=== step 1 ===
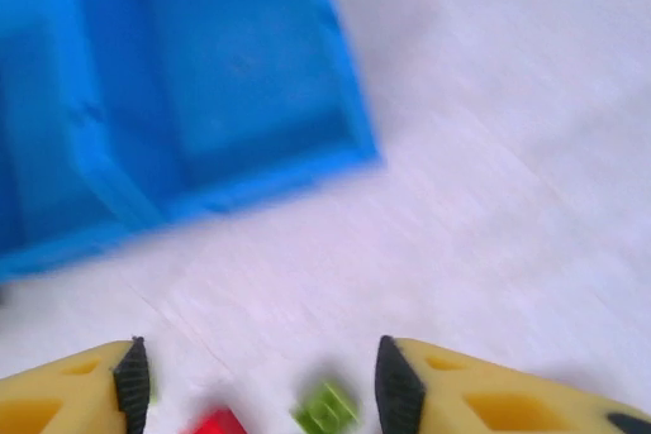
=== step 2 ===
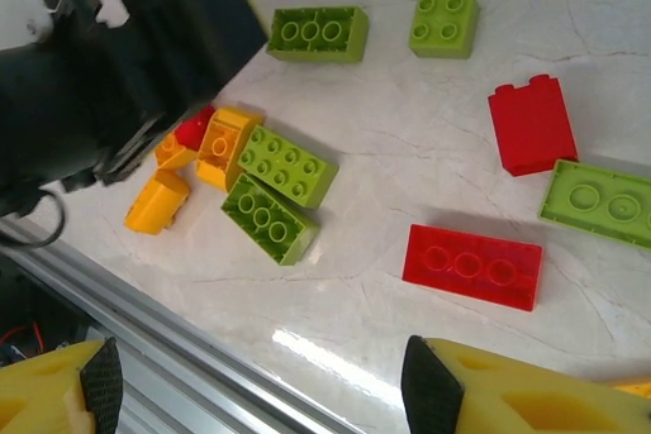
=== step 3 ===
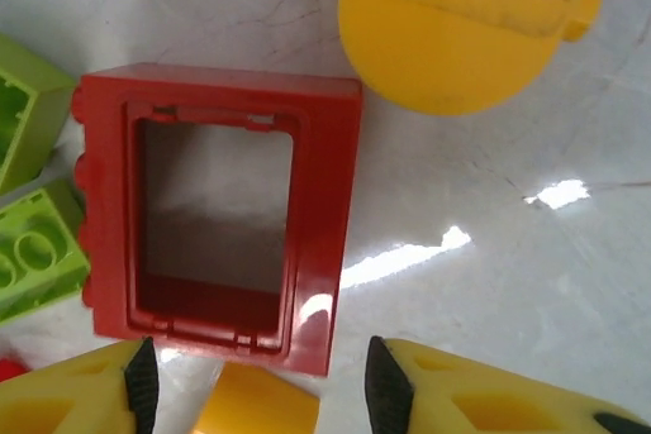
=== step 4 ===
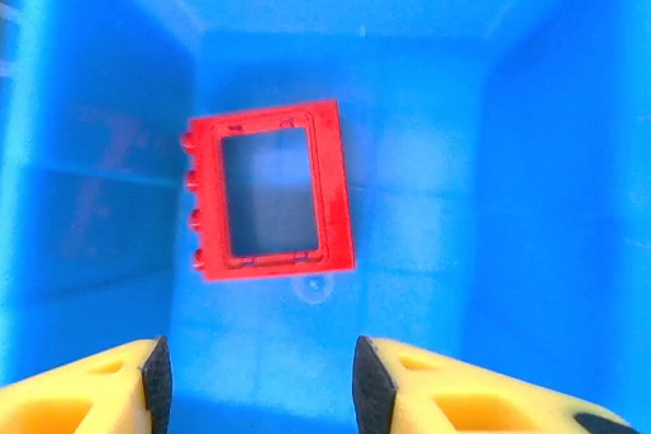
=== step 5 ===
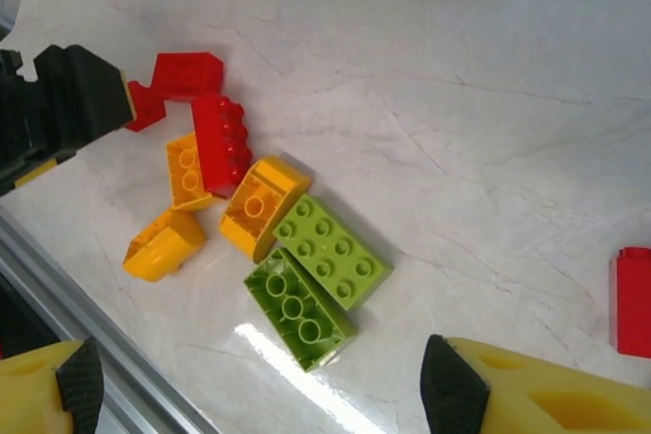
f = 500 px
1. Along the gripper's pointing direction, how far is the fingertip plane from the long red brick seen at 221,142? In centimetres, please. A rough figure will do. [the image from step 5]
About 22 centimetres, forward only.
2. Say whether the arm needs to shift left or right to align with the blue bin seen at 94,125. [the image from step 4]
Left for the blue bin seen at 94,125.
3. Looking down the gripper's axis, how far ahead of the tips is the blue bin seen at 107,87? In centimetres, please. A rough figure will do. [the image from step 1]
About 22 centimetres along the axis.
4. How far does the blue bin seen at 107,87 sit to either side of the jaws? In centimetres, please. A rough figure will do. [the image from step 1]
9 centimetres to the left, roughly.
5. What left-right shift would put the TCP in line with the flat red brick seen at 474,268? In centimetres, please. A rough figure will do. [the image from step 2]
About 11 centimetres to the right, I think.
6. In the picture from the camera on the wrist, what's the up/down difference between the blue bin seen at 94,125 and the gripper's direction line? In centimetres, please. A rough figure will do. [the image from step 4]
Just 2 centimetres up.
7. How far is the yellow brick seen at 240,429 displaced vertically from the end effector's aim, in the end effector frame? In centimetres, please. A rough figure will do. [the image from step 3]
Go 5 centimetres down.
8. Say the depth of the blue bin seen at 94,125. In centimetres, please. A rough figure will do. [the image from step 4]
Somewhere near 15 centimetres.
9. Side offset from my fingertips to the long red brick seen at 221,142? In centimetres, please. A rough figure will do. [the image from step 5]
Roughly 2 centimetres to the left.
